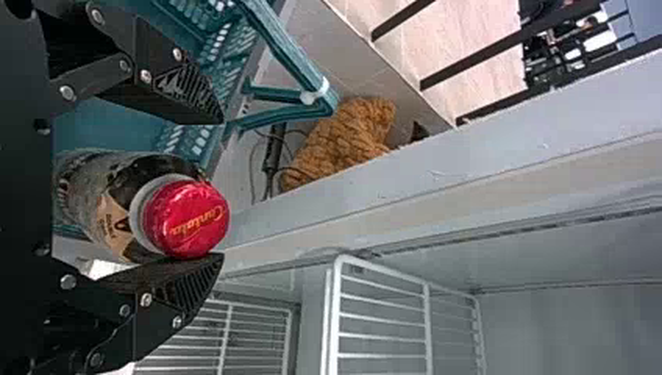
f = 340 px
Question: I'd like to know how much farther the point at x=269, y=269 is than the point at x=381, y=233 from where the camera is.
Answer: Roughly 15.7 cm.

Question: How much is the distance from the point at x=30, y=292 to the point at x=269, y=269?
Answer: 37.9 cm

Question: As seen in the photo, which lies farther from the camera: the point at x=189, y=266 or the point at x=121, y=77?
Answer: It's the point at x=189, y=266.

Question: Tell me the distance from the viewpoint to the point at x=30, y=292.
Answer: That's 7.9 cm.

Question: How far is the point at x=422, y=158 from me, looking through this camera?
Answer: It's 23.0 cm away.

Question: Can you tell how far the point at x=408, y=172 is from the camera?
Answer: About 23.3 cm.

